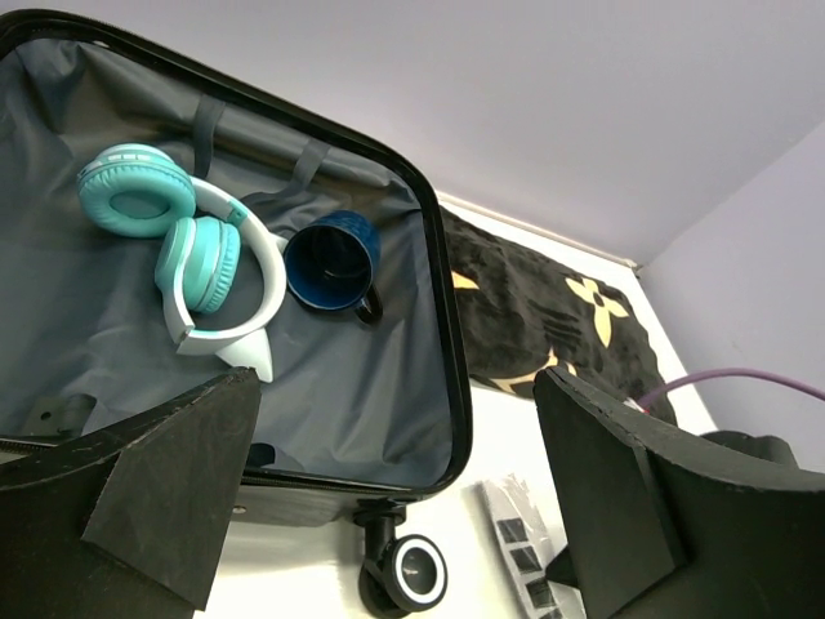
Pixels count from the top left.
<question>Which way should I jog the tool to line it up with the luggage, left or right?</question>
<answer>left</answer>
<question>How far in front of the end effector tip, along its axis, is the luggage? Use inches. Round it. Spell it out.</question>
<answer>five inches</answer>
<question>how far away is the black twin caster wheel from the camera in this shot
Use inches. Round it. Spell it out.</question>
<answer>fifteen inches</answer>
